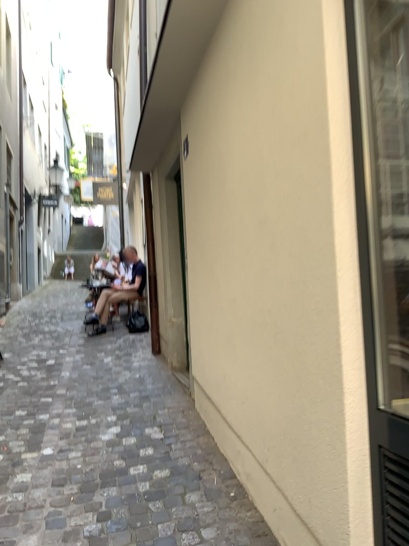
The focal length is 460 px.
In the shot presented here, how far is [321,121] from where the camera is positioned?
144 centimetres

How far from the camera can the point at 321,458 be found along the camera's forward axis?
1.52 m

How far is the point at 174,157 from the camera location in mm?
4426

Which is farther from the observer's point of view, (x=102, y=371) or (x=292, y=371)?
(x=102, y=371)

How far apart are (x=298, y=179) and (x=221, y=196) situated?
3.42ft

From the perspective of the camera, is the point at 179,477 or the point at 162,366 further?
the point at 162,366

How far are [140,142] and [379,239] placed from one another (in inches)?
141

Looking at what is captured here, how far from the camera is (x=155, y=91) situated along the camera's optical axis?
3.51m

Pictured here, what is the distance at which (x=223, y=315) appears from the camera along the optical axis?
106 inches

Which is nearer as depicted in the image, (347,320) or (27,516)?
(347,320)

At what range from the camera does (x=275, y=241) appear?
187 centimetres

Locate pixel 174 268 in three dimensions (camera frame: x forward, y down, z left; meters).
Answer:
(4.79, -0.03, 0.32)

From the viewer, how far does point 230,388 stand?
261cm

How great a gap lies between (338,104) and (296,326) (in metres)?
0.77

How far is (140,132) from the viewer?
4324 millimetres

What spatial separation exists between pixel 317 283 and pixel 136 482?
168cm

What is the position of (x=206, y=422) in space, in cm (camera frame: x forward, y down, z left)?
(316, 104, -1)

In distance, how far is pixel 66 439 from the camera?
122 inches

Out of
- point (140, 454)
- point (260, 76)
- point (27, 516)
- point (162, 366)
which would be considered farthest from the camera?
point (162, 366)

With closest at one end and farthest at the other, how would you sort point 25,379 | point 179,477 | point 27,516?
point 27,516
point 179,477
point 25,379

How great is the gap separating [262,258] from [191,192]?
60.3 inches

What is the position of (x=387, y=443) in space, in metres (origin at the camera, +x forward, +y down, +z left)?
(1.28, 0.48, -0.51)

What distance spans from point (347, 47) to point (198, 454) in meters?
2.34
